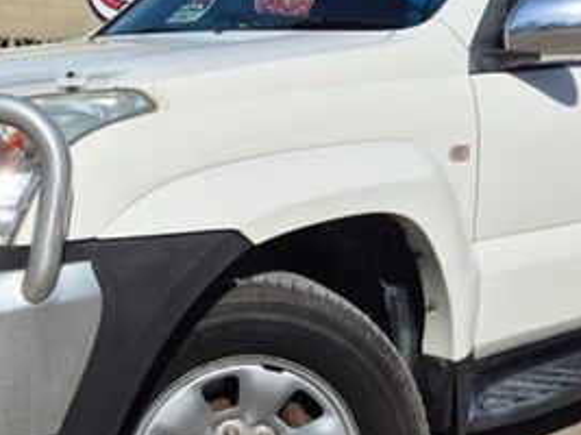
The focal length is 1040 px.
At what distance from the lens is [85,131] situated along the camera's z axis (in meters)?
1.94

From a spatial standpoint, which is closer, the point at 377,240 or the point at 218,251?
the point at 218,251

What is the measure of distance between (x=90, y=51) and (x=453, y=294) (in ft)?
3.88

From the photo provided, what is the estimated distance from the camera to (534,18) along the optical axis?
2668 millimetres

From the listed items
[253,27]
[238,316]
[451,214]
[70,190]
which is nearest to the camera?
[70,190]

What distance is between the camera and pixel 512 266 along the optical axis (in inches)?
111

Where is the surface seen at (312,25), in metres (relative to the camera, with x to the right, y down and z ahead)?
(0.06, -0.54, 2.90)

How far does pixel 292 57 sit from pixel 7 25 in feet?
35.7

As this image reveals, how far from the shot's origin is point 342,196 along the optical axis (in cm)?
229

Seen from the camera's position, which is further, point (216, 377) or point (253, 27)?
point (253, 27)

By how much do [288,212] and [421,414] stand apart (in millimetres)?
594

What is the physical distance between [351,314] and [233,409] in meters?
0.34

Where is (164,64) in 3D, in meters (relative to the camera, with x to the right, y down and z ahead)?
(-0.28, -0.34, 2.31)

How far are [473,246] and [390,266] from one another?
227 mm

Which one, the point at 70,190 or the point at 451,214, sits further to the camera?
the point at 451,214

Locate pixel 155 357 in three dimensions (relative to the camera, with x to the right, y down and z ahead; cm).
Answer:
(-26, 27, 198)

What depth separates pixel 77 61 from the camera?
254cm

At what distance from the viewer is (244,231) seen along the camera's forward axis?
2106 mm

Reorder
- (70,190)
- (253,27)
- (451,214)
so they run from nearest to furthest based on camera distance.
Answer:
(70,190)
(451,214)
(253,27)

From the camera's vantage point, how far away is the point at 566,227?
3014mm

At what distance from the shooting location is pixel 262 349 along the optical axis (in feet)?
7.19

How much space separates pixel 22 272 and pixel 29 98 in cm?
38

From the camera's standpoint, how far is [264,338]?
2.19 m
